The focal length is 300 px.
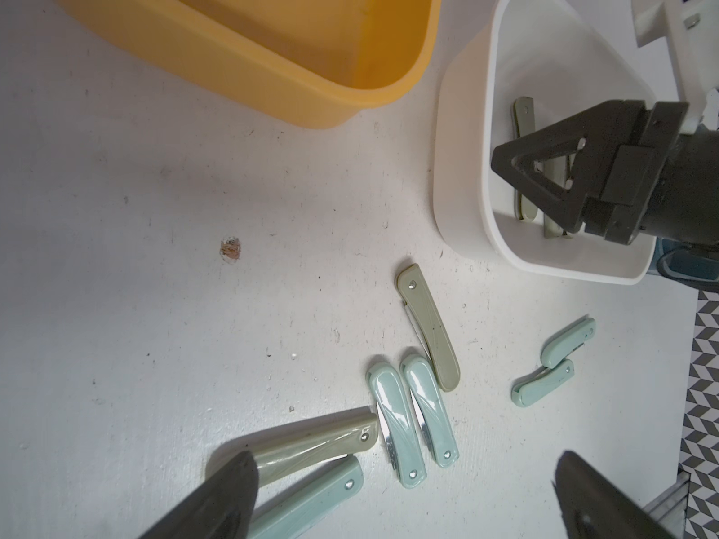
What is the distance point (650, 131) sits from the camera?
14.1 cm

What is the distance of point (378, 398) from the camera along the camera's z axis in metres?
0.21

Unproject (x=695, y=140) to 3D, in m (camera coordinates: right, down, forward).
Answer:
(0.179, -0.066, 0.145)

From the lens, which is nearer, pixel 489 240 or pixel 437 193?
pixel 489 240

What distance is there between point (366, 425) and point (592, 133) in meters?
0.22

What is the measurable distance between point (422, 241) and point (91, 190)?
0.614 ft

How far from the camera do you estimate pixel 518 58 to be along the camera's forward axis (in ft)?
0.76

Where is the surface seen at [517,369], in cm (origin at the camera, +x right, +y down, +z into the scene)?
(16.1, 9.5, 28.5)

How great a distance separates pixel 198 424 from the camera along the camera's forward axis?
0.17 meters

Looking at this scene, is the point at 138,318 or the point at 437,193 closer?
the point at 138,318

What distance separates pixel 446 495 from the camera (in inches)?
9.73

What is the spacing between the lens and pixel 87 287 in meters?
0.15

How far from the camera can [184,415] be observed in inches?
6.64

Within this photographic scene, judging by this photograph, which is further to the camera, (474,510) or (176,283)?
(474,510)

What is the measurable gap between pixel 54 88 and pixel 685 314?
813 millimetres

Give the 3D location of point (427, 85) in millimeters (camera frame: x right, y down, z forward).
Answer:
(53, -129, 230)

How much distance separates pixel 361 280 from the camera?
0.21 meters

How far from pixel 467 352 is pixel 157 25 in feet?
0.85

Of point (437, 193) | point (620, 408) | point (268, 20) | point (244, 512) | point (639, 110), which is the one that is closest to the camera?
point (244, 512)

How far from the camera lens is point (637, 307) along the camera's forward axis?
39.7 centimetres

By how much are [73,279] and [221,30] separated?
0.395 ft

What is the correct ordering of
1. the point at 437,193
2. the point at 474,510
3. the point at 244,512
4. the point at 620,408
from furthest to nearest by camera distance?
1. the point at 620,408
2. the point at 474,510
3. the point at 437,193
4. the point at 244,512

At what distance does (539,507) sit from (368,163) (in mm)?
385
